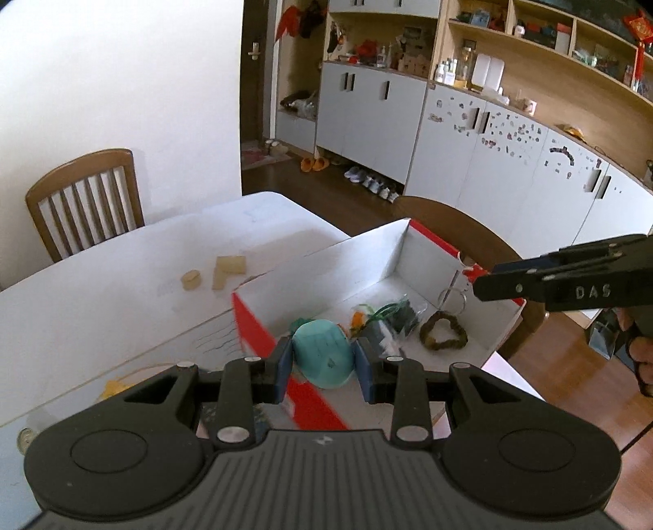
The brown scrunchie at (443, 336): less than 8.1 inches from camera? (yes/no)
No.
In this photo, does the spot at (472, 136) lie less than 40 inches from the point the shot was taken from? (yes/no)
No.
Which has more distance from the camera: the spot at (483, 69) or the spot at (219, 320)?
spot at (483, 69)
The white table at (123, 294) is how far from the camera? Report lengths in inches.
16.3
Is the spot at (183, 380) less than 6.2 inches out from the lens? (yes/no)
Yes.
Depth check: is the spot at (233, 136) in front of the spot at (96, 264) from the camera's point of view? (yes/no)
No.
In this picture, how far from the camera is the spot at (518, 157)? Report lengths in inches.
56.4
what is distance between the brown scrunchie at (443, 336) and the white table at (123, 294)
Report lengths in inches.
19.6
